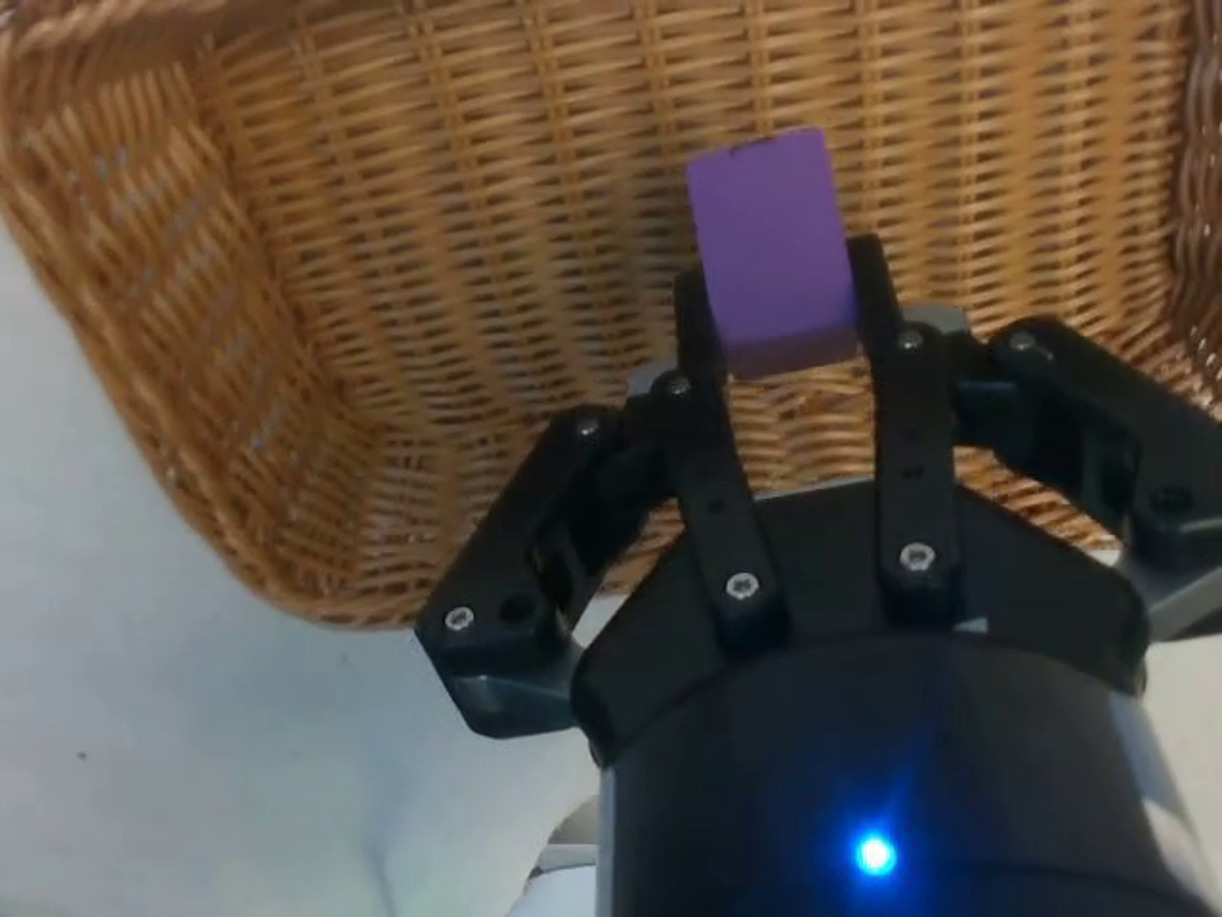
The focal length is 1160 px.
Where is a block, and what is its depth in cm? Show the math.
Location: (768, 251)
Edges: (703, 268), (844, 240)
Span in the image = sqrt((844 - 703)^2 + (268 - 240)^2) = 144 px
True span: about 2.5 cm
Depth = focal length * true span / span in the image = 1160 * 2.5 / 144 = 20.1 cm
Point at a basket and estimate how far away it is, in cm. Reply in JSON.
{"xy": [382, 270], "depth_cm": 31.9}
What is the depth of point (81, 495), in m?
0.391
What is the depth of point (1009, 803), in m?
0.103
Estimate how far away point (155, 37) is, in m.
0.256
